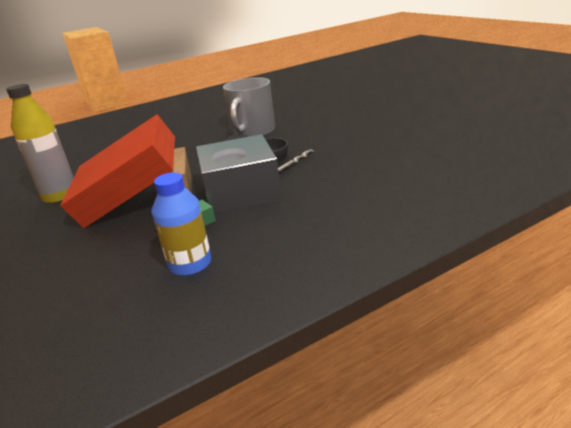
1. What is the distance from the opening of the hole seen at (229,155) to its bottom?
0.8 cm
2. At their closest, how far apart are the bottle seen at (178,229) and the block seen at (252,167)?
8.3 cm
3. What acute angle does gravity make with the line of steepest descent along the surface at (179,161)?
88°
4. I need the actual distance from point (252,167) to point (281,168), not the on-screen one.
11.4 cm
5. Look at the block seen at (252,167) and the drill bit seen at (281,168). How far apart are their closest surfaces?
0.7 cm
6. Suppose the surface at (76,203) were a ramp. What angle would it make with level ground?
90°
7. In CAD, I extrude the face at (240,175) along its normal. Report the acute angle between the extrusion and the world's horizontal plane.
0°
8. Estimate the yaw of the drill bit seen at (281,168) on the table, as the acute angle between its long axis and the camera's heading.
43°
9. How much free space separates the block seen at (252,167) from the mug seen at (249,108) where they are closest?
14.1 cm
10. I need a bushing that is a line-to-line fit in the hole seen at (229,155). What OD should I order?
5.1 cm
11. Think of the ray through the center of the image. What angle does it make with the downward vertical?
60°
